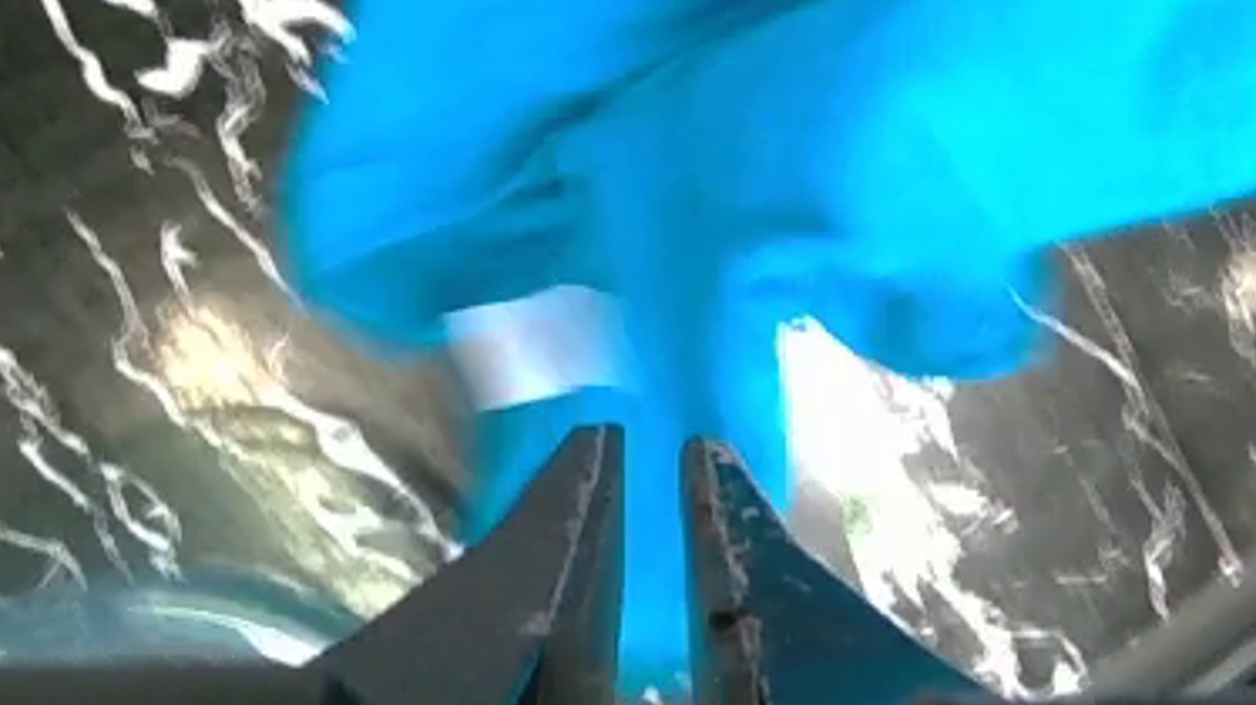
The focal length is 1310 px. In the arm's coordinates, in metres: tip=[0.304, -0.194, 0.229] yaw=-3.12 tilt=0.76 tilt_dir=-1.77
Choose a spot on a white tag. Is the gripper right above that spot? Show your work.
White tag: at (539, 347)
Going straight down, the gripper lands at: (499, 265)
Gap right in the image ≈ 0.010 m
Gap up in the image ≈ -0.021 m
Image right, in the arm's axes = (cos(yaw), sin(yaw)) = (cos(-3.12), sin(-3.12)) = (-1.000, -0.022)
Image up, in the arm's axes = (-sin(yaw), cos(yaw)) = (0.022, -1.000)
Move = gap right × image right + gap up × image up = 0.010 × (-1.000, -0.022) + (-0.021) × (0.022, -1.000) = (-0.010, 0.021) m
Goal = tip + move = (0.304, -0.194) + (-0.010, 0.021) = (0.294, -0.173) m
Length of the move = √((-0.010)² + 0.021²) = 0.023 m
Lined up (within 0.02 m)? 0.023 ≥ 0.02, so no
